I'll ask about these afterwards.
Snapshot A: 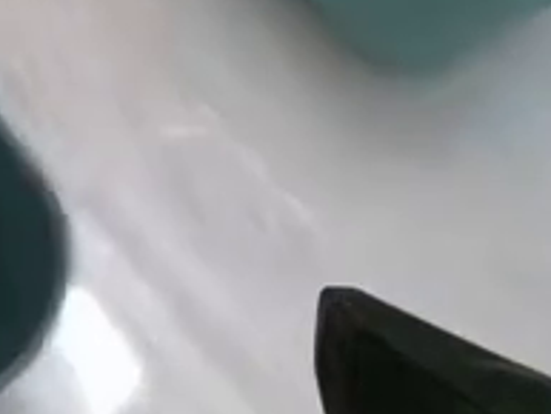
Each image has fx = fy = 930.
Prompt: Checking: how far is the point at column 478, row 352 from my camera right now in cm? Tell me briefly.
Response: It's 9.3 cm away.

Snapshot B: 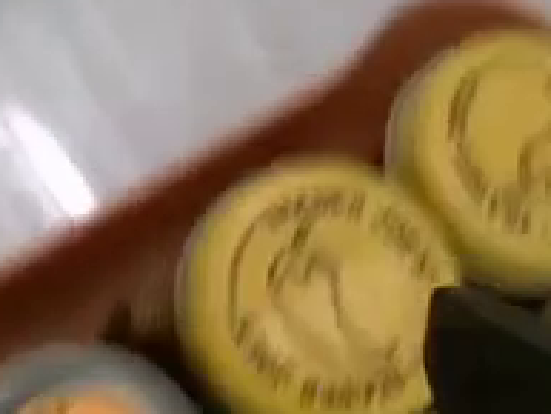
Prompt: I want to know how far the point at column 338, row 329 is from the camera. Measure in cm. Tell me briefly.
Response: Around 16.8 cm.

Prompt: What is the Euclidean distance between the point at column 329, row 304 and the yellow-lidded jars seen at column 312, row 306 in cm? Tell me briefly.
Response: My estimate is 0.3 cm.

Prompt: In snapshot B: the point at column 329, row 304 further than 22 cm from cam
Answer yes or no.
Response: No

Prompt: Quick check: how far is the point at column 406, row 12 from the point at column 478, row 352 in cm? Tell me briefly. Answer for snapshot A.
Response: ~22.4 cm

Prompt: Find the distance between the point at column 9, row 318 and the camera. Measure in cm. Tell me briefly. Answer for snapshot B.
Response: I'd estimate 23.9 cm.

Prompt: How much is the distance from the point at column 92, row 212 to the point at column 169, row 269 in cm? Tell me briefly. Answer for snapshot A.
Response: About 3.1 cm.

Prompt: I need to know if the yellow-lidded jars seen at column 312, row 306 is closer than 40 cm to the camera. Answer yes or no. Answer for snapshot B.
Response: Yes

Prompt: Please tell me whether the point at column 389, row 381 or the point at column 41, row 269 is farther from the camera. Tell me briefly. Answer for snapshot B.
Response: I'd go with the point at column 41, row 269.

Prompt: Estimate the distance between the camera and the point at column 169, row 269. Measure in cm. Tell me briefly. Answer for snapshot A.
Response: 29.7 cm.

